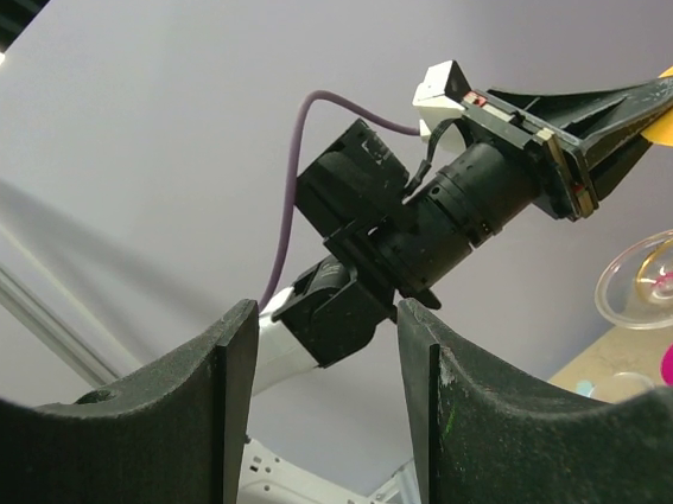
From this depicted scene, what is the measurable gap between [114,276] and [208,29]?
41.3 cm

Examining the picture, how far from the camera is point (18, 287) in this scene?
66.6cm

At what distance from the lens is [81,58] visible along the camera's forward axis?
0.677m

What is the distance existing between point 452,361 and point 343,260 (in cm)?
23.8

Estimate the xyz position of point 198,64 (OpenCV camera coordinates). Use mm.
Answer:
(-200, -272, 676)

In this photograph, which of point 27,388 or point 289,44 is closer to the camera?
point 289,44

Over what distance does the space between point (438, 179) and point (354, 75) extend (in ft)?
1.365

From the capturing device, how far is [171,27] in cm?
66.5

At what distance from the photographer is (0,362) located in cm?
85.1

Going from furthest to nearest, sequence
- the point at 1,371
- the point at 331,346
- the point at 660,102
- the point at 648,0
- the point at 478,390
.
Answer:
the point at 1,371, the point at 648,0, the point at 331,346, the point at 660,102, the point at 478,390

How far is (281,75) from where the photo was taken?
0.678 m

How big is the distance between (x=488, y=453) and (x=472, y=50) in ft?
2.319

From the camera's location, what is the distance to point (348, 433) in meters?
0.794

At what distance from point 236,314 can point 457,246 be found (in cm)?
21.3

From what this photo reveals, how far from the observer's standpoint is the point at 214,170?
71.2 centimetres

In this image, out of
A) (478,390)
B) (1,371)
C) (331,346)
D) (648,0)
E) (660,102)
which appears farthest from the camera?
(1,371)

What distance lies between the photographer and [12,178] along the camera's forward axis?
0.724m

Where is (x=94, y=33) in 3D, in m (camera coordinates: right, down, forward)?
(-0.351, -0.316, 0.668)

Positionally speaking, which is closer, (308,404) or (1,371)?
(308,404)

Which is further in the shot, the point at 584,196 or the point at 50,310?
the point at 50,310

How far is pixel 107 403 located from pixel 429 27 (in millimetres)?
706

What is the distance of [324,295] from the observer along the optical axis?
335 millimetres

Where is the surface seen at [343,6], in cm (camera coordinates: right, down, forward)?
(1.0, -34.5, 65.6)
